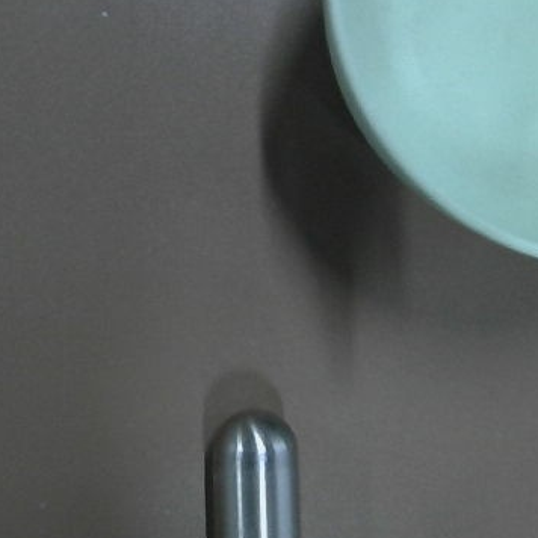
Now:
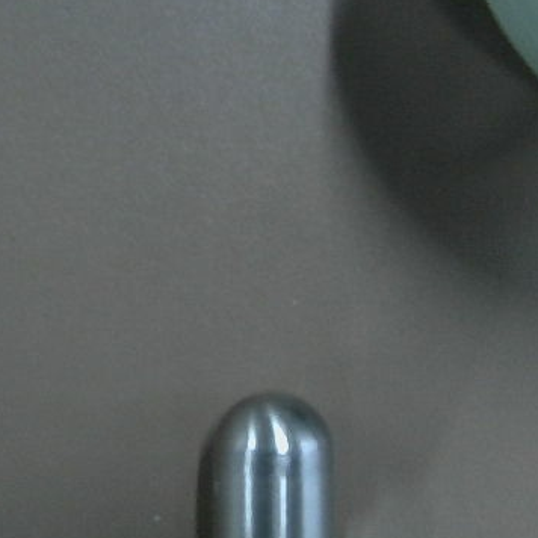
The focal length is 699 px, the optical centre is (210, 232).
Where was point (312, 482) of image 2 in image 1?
[276, 475]
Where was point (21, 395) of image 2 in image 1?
[58, 431]
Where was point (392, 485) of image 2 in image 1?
[338, 471]
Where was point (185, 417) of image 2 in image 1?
[181, 436]
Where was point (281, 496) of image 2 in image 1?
[262, 484]
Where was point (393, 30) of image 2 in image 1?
[309, 137]
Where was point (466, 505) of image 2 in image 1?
[394, 480]
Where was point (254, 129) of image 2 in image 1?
[213, 219]
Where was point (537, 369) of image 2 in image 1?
[437, 375]
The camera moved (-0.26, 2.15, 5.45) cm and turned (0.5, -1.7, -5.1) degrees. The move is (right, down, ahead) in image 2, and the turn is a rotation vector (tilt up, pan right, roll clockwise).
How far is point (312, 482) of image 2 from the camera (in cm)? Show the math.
In image 1: (276, 475)
Lens distortion: small
Corrected for the turn = (276, 475) rotated by (-0.5, 1.7, 5.1) degrees = (275, 488)
Disparity in x = 275 - 312 = -37 px
Pixels from centre = 275 - 210 = 65 px
Depth = (focal length · move right - pixels from centre · move ahead) / disparity = (699 · (-0.26) - 65 · 5.45) / (-37) = (-181.74 - 354.25) / (-37) = -535.99 / (-37) = 14.5 cm
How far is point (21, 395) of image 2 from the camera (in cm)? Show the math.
In image 1: (58, 431)
Lens distortion: small
Corrected for the turn = (58, 431) rotated by (-0.5, 1.7, 5.1) degrees = (62, 423)
Disparity in x = 62 - 21 = 41 px
Pixels from centre = 62 - 210 = -148 px
Depth = (focal length · move right - pixels from centre · move ahead) / disparity = (699 · (-0.26) - (-148) · 5.45) / 41 = (-181.74 - (-806.6)) / 41 = 624.86 / 41 = 15.2 cm
